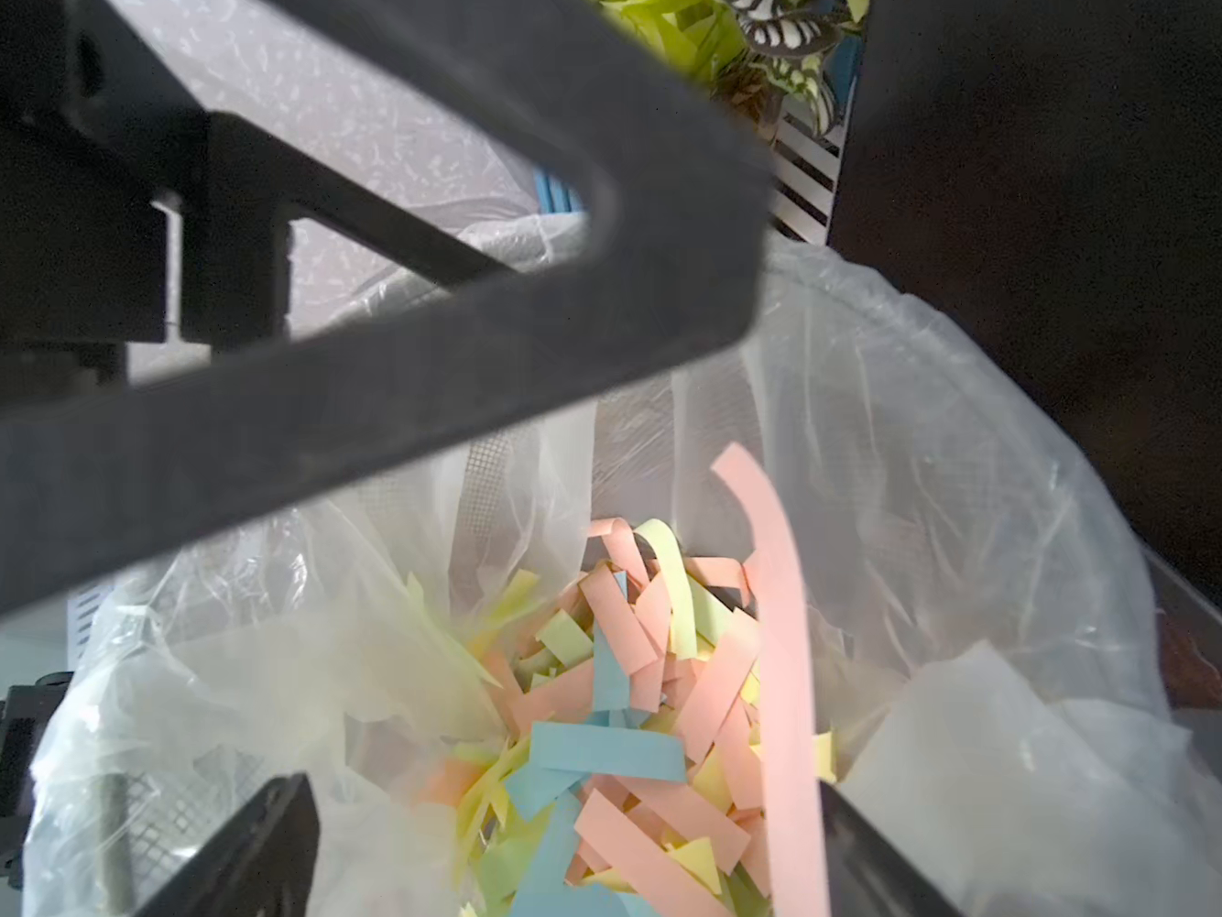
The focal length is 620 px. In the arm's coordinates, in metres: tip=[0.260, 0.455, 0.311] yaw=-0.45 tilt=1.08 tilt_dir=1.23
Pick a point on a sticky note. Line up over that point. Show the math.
Sticky note: at (627, 753)
Where the gripper would land: (648, 868)
Error right in the picture ≈ -0.007 m
Error up in the picture ≈ 0.043 m
Picture right, in the arm's axes = (cos(yaw), sin(yaw)) = (cos(-0.45), sin(-0.45)) = (0.900, -0.435)
Picture up, in the arm's axes = (-sin(yaw), cos(yaw)) = (0.435, 0.900)
Move = error right × picture right + error up × picture up = -0.007 × (0.900, -0.435) + 0.043 × (0.435, 0.900) = (0.012, 0.042) m
Target = tip + move = (0.260, 0.455) + (0.012, 0.042) = (0.272, 0.497) m
Length of the move = √(0.012² + 0.042²) = 0.044 m
Lined up to begin with (within 0.02 m)? 0.044 ≥ 0.02, so no
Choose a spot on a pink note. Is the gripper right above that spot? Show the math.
Pink note: at (681, 806)
Where the gripper would land: (648, 868)
Error right in the picture ≈ 0.017 m
Error up in the picture ≈ 0.023 m
Picture right, in the arm's axes = (cos(yaw), sin(yaw)) = (cos(-0.45), sin(-0.45)) = (0.900, -0.435)
Picture up, in the arm's axes = (-sin(yaw), cos(yaw)) = (0.435, 0.900)
Move = error right × picture right + error up × picture up = 0.017 × (0.900, -0.435) + 0.023 × (0.435, 0.900) = (0.025, 0.013) m
Target = tip + move = (0.260, 0.455) + (0.025, 0.013) = (0.285, 0.468) m
Length of the move = √(0.025² + 0.013²) = 0.028 m
Lined up (within 0.02 m)? 0.028 ≥ 0.02, so no
